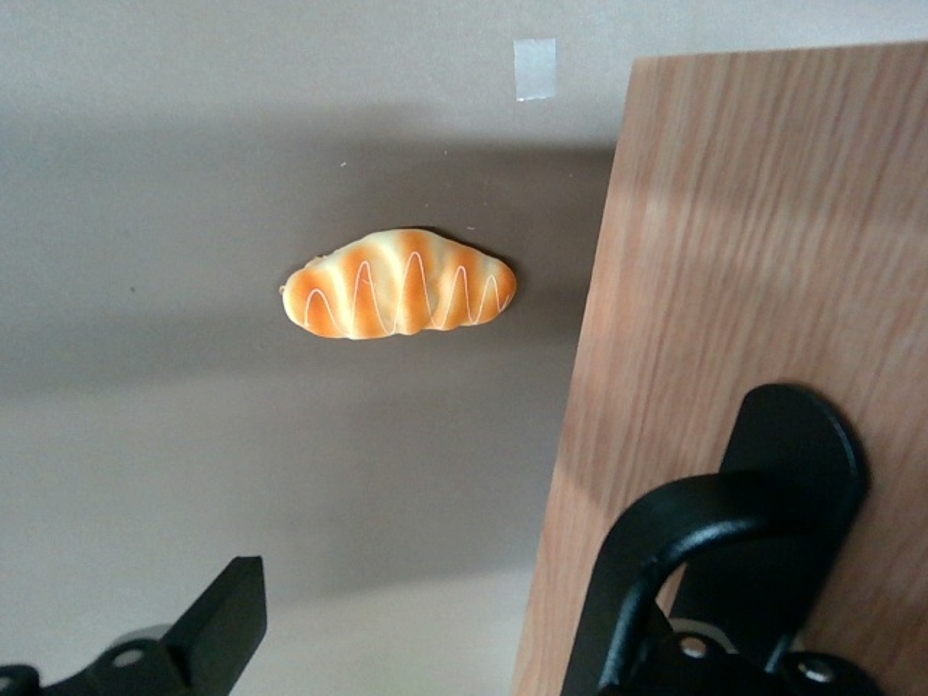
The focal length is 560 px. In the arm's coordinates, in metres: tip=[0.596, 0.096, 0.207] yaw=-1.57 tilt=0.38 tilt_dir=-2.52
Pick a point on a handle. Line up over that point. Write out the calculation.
Handle: pixel (793, 451)
Where the gripper would land: (371, 311)
Offset right in the picture ≈ 0.068 m
Offset up in the picture ≈ 0.052 m (as if seen from straight overhead; perspective puts the point's pixel below the landing spot)
Picture right, in the arm's axes = (cos(yaw), sin(yaw)) = (cos(-1.57), sin(-1.57)) = (0.001, -1.000)
Picture up, in the arm's axes = (-sin(yaw), cos(yaw)) = (1.000, 0.001)
Move = offset right * picture right + offset up * picture up = 0.068 * (0.001, -1.000) + 0.052 * (1.000, 0.001) = (0.052, -0.068) m
Target = tip + move = (0.596, 0.096) + (0.052, -0.068) = (0.648, 0.028) m
Length of the move = sqrt(0.052^2 + (-0.068)^2) = 0.086 m
Lined up before moving (within 0.02 m)? 0.086 >= 0.02, so no
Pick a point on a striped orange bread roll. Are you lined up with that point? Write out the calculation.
Striped orange bread roll: pixel (399, 286)
Where the gripper would land: (371, 311)
Offset right in the picture ≈ 0.016 m
Offset up in the picture ≈ 0.013 m
Picture right, in the arm's axes = (cos(yaw), sin(yaw)) = (cos(-1.57), sin(-1.57)) = (0.001, -1.000)
Picture up, in the arm's axes = (-sin(yaw), cos(yaw)) = (1.000, 0.001)
Move = offset right * picture right + offset up * picture up = 0.016 * (0.001, -1.000) + 0.013 * (1.000, 0.001) = (0.013, -0.016) m
Target = tip + move = (0.596, 0.096) + (0.013, -0.016) = (0.609, 0.080) m
Length of the move = sqrt(0.013^2 + (-0.016)^2) = 0.021 m
Lined up (within 0.02 m)? 0.021 >= 0.02, so no
